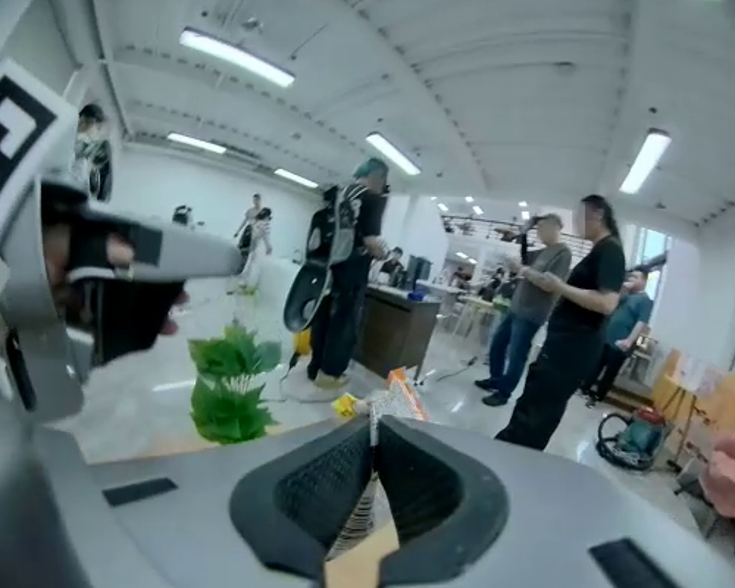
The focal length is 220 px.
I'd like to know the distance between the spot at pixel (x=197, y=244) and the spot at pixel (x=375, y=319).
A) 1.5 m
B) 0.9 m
A)
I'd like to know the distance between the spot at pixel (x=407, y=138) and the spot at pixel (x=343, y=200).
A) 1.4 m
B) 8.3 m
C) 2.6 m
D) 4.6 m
C)
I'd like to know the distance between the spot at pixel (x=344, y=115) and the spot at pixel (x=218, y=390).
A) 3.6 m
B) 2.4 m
A)
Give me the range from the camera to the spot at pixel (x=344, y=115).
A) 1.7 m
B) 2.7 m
B)
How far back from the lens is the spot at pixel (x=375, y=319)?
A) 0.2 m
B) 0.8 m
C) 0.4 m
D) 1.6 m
D)
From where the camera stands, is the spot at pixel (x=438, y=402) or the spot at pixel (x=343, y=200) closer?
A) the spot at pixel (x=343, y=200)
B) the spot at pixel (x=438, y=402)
A)
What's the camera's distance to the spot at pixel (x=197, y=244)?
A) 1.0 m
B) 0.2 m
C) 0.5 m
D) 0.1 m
D)
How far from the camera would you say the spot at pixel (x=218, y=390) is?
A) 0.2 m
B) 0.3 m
B)
